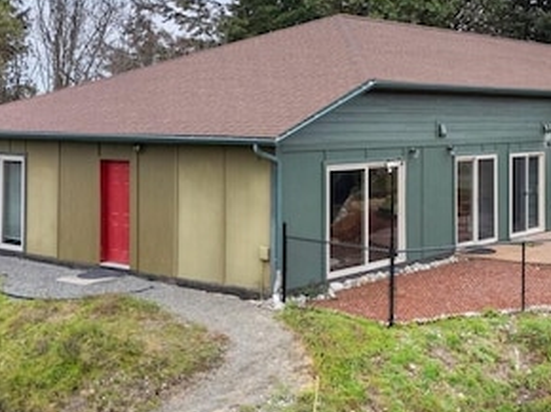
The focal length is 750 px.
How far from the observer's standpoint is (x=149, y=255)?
12.1m

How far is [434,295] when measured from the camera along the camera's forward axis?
10.7 m

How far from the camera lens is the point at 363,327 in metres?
8.97

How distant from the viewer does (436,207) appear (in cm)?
1301

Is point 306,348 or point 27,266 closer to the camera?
point 306,348

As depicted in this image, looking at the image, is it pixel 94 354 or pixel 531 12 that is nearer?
pixel 94 354

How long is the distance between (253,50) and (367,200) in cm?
480

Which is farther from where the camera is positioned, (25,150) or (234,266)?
(25,150)

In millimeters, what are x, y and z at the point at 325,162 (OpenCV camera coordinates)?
(754, -652, 11100)

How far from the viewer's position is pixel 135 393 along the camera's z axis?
7.82m

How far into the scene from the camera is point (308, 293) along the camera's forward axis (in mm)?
10870

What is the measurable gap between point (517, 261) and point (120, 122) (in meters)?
7.02

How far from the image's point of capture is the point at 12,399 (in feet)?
26.5

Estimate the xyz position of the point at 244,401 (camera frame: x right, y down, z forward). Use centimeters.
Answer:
(-26, 179, 729)

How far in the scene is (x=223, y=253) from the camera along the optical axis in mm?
11114

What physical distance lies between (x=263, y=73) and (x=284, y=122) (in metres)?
3.26

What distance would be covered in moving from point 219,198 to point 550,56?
12482mm

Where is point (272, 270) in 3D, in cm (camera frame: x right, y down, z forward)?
(-1, 86, 1051)

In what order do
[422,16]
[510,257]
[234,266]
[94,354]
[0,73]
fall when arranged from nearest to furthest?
[94,354] → [234,266] → [510,257] → [0,73] → [422,16]

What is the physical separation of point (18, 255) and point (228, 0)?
2219 cm

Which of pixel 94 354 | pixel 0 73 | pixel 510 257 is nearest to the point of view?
pixel 94 354

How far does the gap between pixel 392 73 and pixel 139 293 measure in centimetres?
535

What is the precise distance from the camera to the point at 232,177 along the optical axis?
10.9 m
